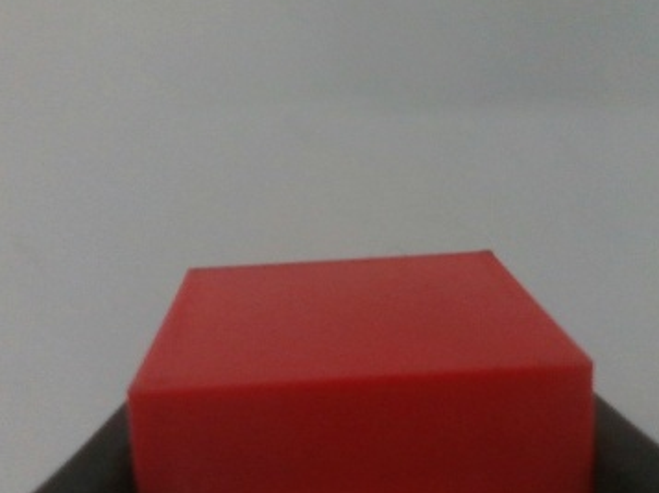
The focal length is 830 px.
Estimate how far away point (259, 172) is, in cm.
21.2
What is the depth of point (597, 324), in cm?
22.6
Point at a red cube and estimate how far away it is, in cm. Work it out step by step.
Location: (362, 399)
Edges: (130, 413), (591, 413)
Size in pixels = 591 − 130 = 461 px
Actual size ≈ 5.5 cm
Distance from the camera = focal length × actual size / size in pixels = 830 × 5.5 / 461 = 9.9 cm
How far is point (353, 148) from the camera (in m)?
0.214
